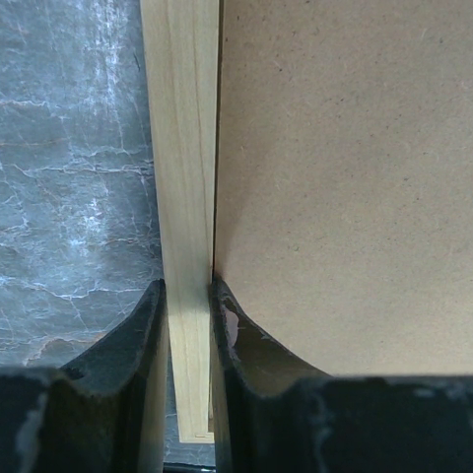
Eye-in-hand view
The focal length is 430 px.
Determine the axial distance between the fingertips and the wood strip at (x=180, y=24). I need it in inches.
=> 0.5
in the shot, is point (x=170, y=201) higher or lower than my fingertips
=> higher
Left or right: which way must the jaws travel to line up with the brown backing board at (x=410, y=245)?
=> right
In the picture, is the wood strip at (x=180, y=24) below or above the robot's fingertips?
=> above
